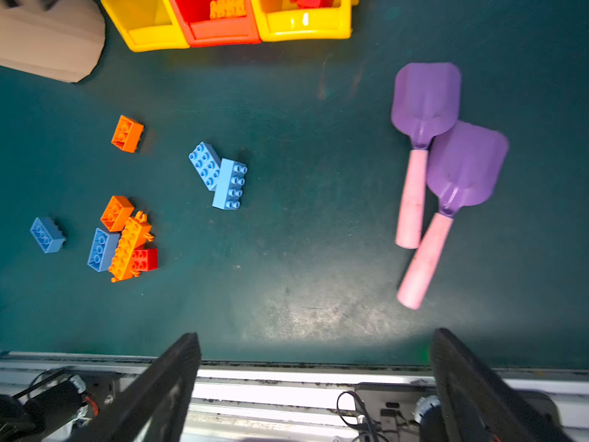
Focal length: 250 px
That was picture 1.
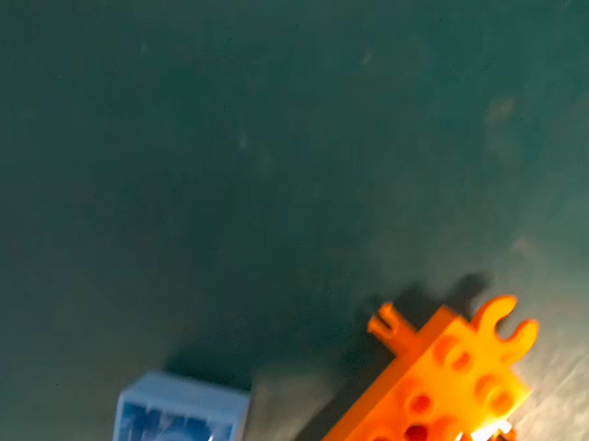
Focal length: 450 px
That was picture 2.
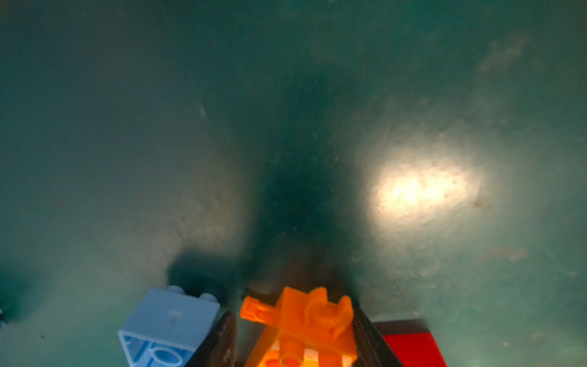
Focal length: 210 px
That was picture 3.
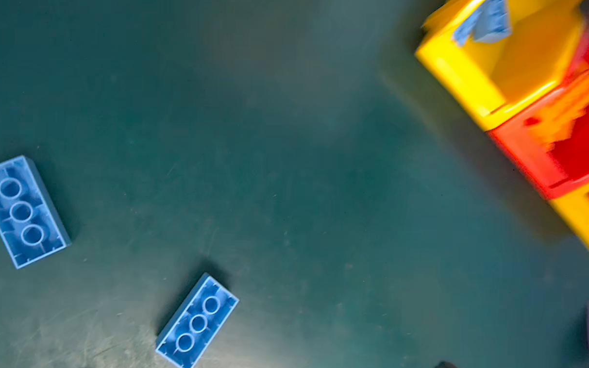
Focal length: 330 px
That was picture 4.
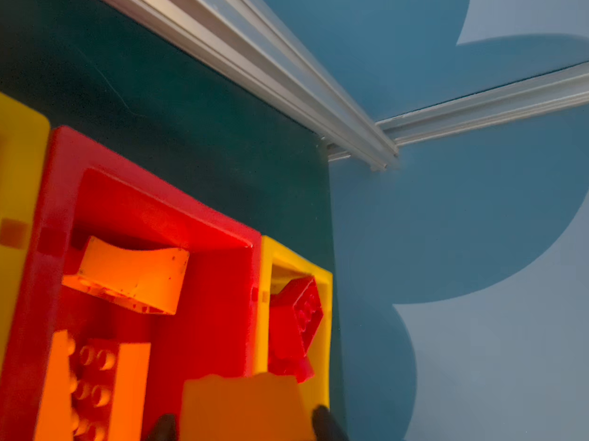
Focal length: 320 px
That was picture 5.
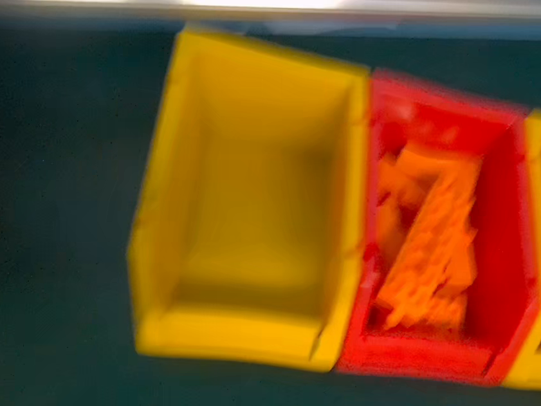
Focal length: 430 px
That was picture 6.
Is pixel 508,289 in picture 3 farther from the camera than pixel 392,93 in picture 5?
no
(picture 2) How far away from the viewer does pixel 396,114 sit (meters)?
about 0.139m
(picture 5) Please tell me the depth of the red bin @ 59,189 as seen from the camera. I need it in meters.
about 0.084m
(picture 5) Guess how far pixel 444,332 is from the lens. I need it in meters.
about 0.527m
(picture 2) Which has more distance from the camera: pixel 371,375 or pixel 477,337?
pixel 371,375
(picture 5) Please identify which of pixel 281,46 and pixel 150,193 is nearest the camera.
pixel 150,193
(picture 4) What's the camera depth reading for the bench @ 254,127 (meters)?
about 0.298m
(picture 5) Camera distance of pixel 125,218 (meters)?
about 0.137m
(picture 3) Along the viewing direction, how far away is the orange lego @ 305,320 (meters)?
about 0.077m
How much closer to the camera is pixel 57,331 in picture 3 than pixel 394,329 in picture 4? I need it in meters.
0.219m
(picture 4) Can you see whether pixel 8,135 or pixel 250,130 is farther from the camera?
pixel 250,130
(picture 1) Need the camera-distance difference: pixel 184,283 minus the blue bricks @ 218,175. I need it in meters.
about 0.066m
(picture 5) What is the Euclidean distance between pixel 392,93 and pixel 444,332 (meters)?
about 0.341m
